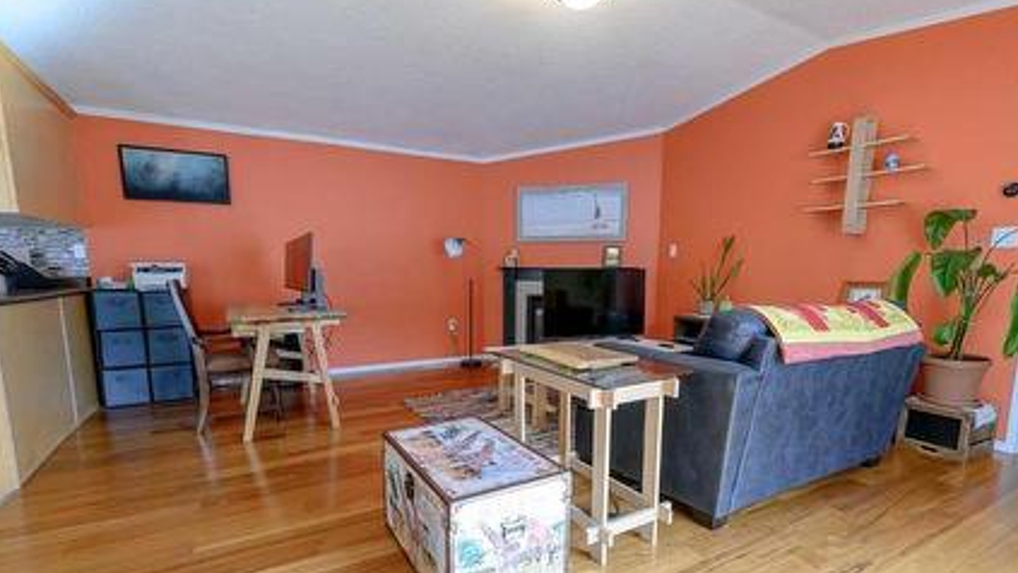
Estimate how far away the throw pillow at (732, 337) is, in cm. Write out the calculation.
Opposite edges: (700, 334), (771, 334)
True size ≈ 26.7 cm
Size in pixels = 771 − 700 = 71 px
Focal length ≈ 490 px
Depth = focal length × true size ÷ size in pixels = 490 × 26.7 ÷ 71 = 184.3 cm
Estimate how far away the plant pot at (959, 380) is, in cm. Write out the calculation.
Opposite edges: (920, 373), (987, 373)
True size ≈ 35.3 cm
Size in pixels = 987 − 920 = 67 px
Depth = focal length × true size ÷ size in pixels = 490 × 35.3 ÷ 67 = 258.2 cm
